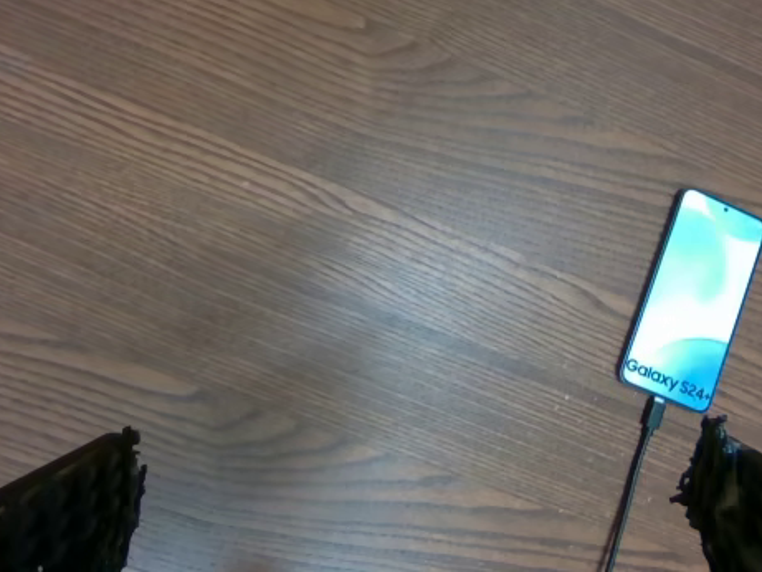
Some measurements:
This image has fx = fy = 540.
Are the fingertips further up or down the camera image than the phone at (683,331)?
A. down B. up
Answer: A
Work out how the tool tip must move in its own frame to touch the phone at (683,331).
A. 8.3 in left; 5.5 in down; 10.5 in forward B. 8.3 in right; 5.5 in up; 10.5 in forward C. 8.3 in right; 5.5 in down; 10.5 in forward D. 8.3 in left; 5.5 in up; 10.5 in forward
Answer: C
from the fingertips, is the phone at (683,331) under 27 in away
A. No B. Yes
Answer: B
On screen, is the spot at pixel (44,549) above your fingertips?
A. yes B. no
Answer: B
